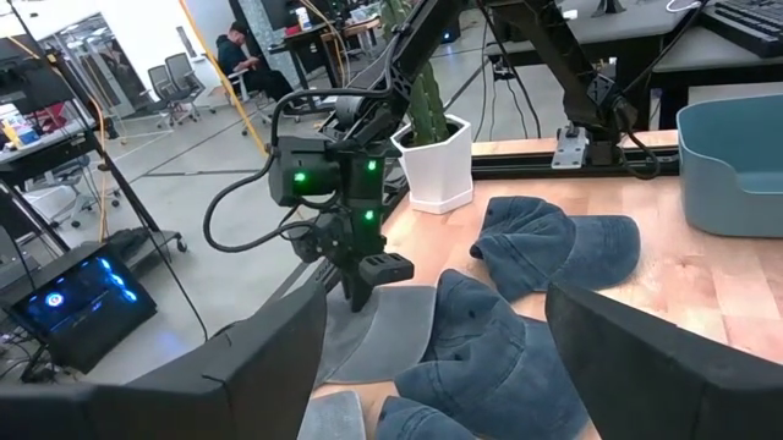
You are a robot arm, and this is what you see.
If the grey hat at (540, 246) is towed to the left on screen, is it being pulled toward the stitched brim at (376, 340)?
Yes

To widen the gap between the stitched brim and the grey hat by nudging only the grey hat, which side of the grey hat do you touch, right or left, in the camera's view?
Left

